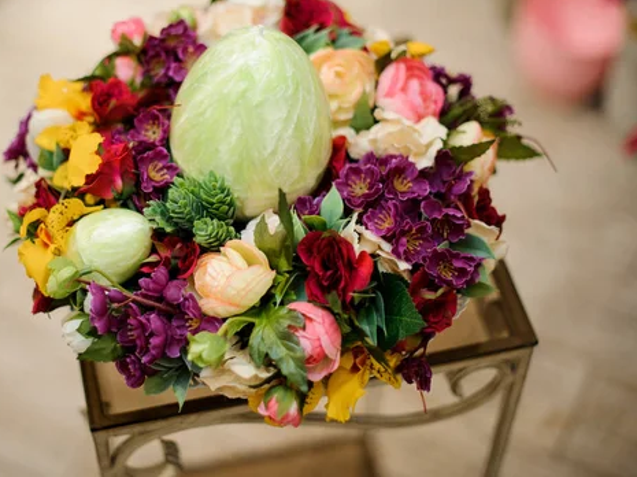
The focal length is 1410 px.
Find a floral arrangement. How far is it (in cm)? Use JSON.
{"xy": [259, 204], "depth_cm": 103.5}
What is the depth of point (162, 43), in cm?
109.5
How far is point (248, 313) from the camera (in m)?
0.986
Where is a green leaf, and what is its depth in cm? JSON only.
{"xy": [280, 344], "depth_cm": 96.0}
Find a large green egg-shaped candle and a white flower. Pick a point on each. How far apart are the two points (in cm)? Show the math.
Large green egg-shaped candle: at (254, 118), depth ≈ 99.6 cm
White flower: at (400, 139), depth ≈ 103.9 cm
Gap across the image ≈ 10.9 cm
Depth gap = 103.9 - 99.6 = 4.3 cm
Distance = √(gap across the image² + depth gap²) = √(10.9² + 4.3²) = 11.7 cm
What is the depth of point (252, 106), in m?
0.993
